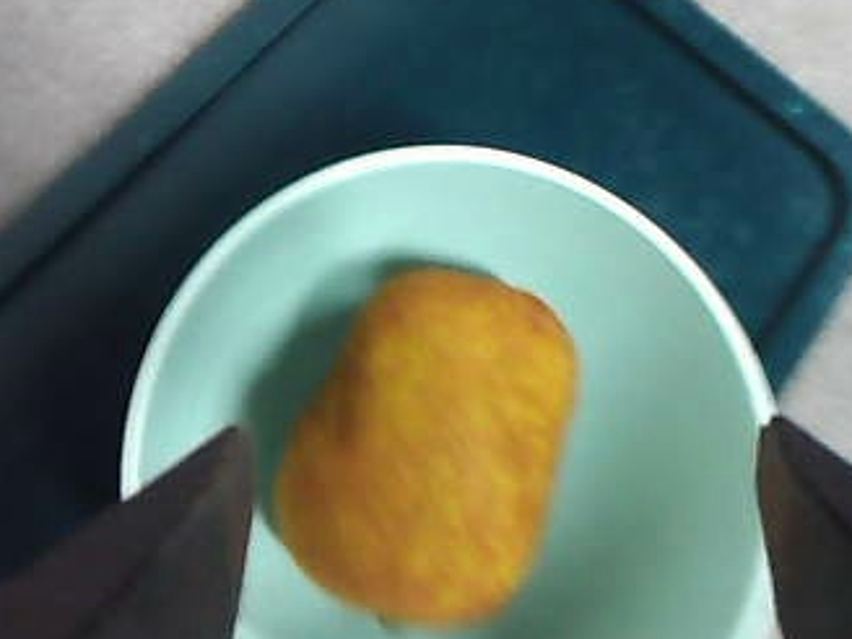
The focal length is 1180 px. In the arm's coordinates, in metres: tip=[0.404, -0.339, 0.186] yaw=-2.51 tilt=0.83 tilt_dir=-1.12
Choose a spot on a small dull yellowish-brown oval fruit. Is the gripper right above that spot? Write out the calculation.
Small dull yellowish-brown oval fruit: at (432, 445)
Going straight down, the gripper lands at: (408, 586)
Gap right in the image ≈ 0.003 m
Gap up in the image ≈ 0.025 m
Image right, in the arm's axes = (cos(yaw), sin(yaw)) = (cos(-2.51), sin(-2.51)) = (-0.807, -0.590)
Image up, in the arm's axes = (-sin(yaw), cos(yaw)) = (0.590, -0.807)
Move = gap right * image right + gap up * image up = 0.003 * (-0.807, -0.590) + 0.025 * (0.590, -0.807) = (0.012, -0.022) m
New position = tip + move = (0.404, -0.339) + (0.012, -0.022) = (0.416, -0.361) m
Distance to move = sqrt(0.012^2 + (-0.022)^2) = 0.025 m
Lined up (within 0.02 m)? 0.025 >= 0.02, so no
